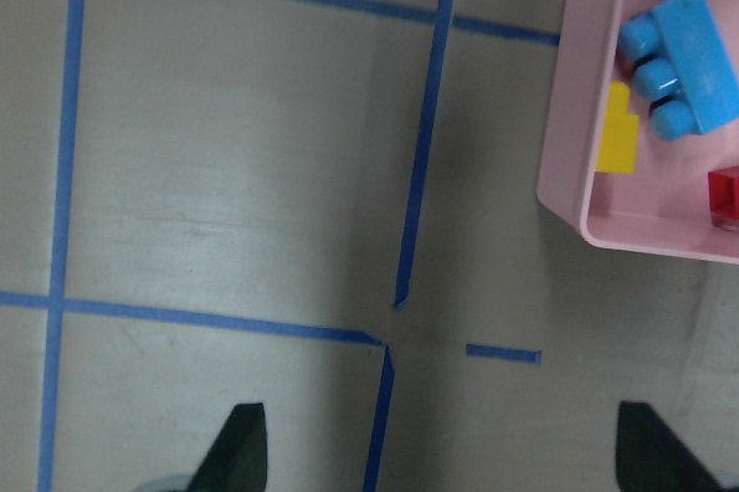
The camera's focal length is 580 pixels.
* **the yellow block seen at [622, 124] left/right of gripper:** right
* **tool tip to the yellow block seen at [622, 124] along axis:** 208mm
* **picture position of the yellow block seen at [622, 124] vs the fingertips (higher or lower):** higher
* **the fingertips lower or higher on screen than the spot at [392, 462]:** higher
